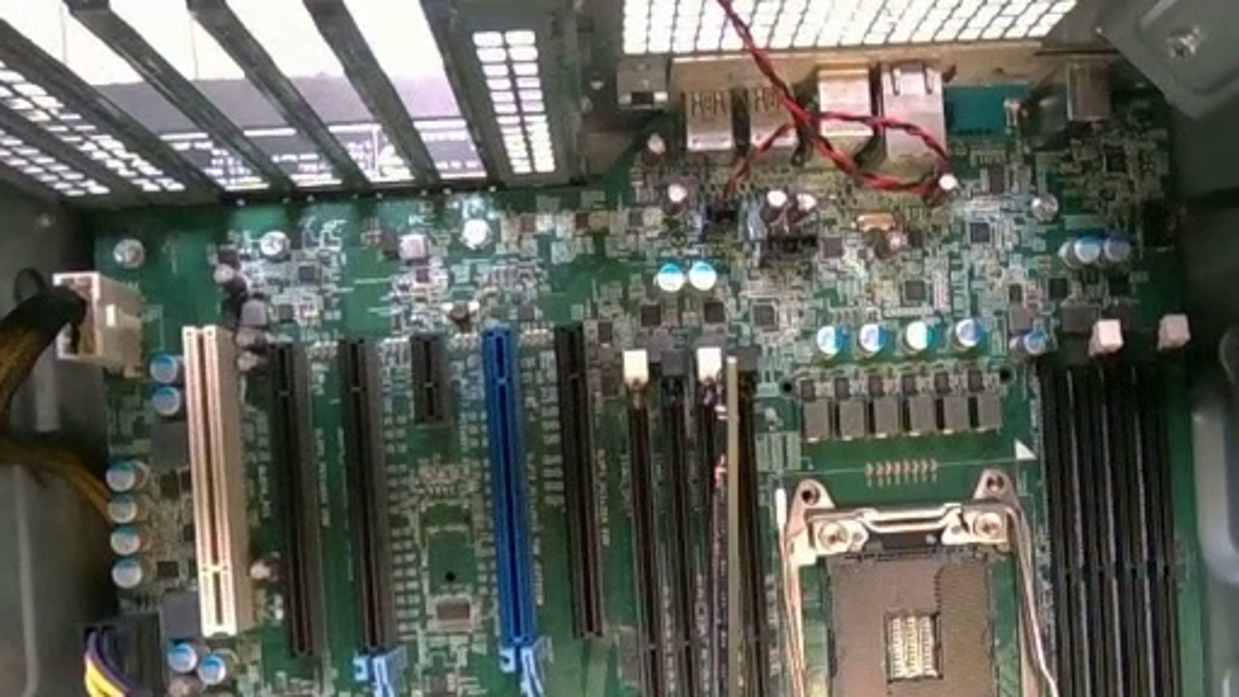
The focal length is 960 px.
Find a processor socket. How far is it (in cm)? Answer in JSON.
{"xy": [918, 632], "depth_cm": 28.4}
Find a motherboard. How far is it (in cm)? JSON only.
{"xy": [460, 606], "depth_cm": 27.8}
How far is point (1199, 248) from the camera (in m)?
0.28
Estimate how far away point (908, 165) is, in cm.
26.5
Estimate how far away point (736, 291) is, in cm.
28.3
